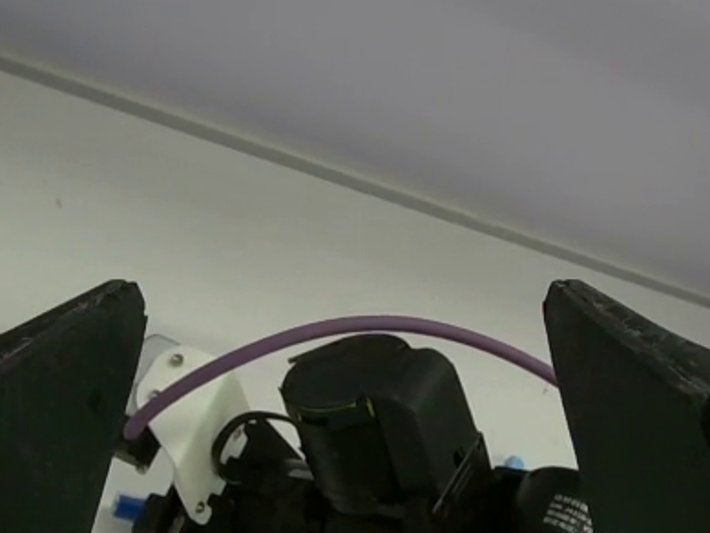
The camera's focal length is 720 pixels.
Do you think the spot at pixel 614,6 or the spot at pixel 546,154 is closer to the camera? the spot at pixel 614,6
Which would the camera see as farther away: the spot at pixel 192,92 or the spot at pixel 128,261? the spot at pixel 192,92
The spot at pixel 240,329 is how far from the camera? 0.576 meters
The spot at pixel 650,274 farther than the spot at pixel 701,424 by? 0.822 meters
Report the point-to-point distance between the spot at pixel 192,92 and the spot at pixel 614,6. 0.423 meters
